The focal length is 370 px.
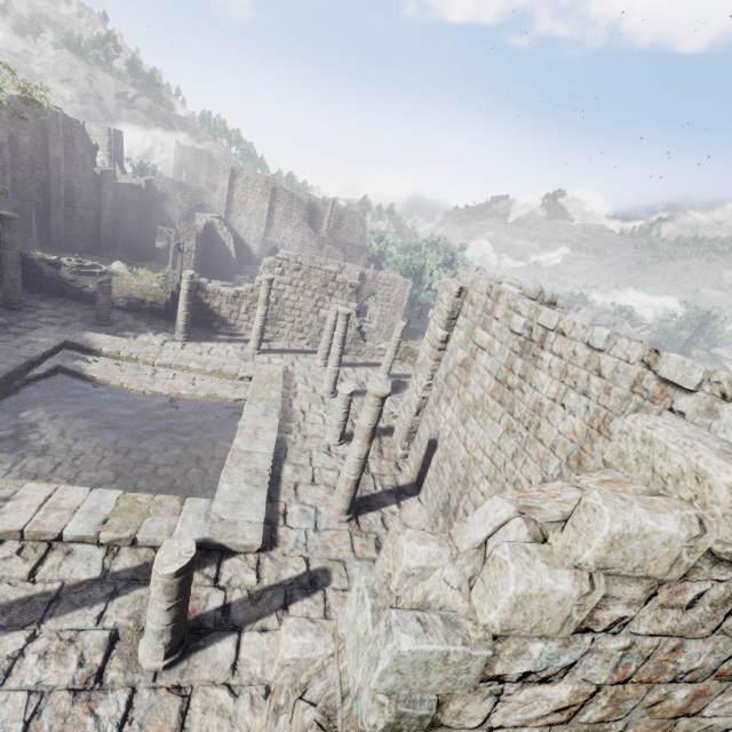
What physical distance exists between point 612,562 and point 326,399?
14633 mm

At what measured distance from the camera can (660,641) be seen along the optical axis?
200cm

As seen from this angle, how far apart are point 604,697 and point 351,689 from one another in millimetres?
1490

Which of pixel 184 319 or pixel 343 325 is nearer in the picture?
pixel 343 325

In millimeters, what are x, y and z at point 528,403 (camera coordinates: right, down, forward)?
(3528, 805, 7922)

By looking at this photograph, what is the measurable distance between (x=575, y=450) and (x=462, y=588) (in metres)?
5.55

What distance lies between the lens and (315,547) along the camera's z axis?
8898 millimetres

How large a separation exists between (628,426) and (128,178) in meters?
55.0

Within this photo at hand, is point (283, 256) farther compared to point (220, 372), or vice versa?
point (283, 256)

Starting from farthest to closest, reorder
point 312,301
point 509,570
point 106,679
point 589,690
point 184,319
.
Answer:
point 312,301 > point 184,319 > point 106,679 > point 589,690 > point 509,570

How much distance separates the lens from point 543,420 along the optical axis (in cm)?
741

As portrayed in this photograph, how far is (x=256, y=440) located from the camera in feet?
37.7

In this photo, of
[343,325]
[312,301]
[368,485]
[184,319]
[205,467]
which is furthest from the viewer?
[312,301]

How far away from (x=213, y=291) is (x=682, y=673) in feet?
68.1

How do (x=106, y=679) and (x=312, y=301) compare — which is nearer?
(x=106, y=679)

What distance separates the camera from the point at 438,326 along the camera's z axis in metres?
11.9

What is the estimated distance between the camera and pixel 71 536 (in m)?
7.21

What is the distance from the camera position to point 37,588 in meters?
6.43

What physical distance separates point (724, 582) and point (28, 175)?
155ft

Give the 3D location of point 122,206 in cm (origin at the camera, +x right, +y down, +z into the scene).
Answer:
(-2733, -1794, 4116)

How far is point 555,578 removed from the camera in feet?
5.47

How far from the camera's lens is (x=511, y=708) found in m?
2.05

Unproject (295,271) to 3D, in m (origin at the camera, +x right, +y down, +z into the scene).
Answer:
(-3.83, -5.14, 19.94)
